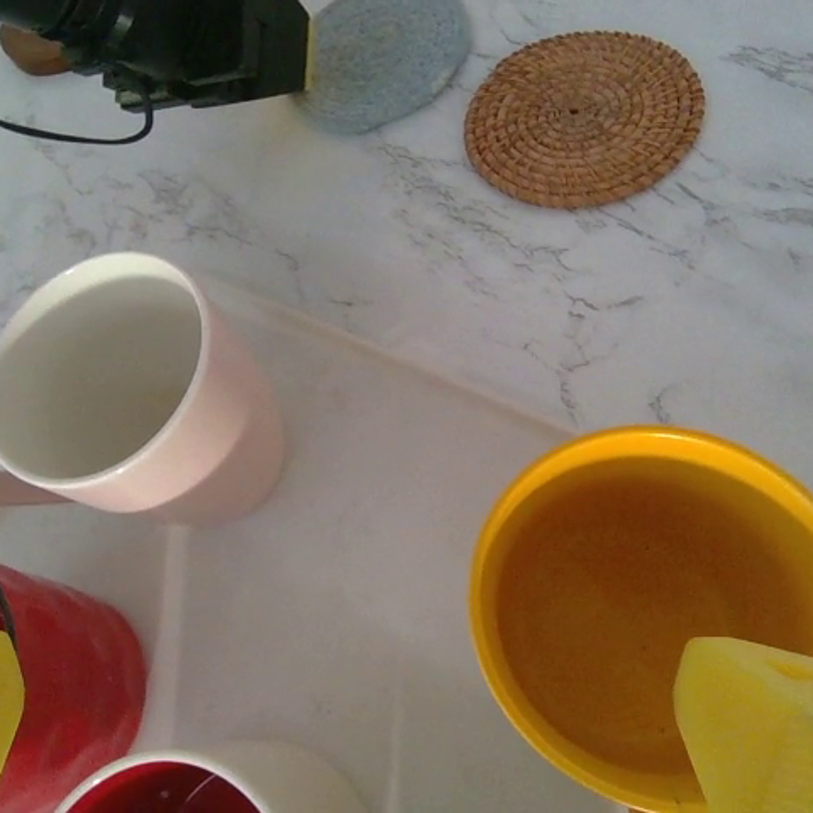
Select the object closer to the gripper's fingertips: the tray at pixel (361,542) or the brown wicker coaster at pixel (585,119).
the tray
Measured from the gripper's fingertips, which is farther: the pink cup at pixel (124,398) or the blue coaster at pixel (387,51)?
the blue coaster
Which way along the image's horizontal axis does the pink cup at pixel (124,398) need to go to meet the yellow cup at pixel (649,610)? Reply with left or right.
right
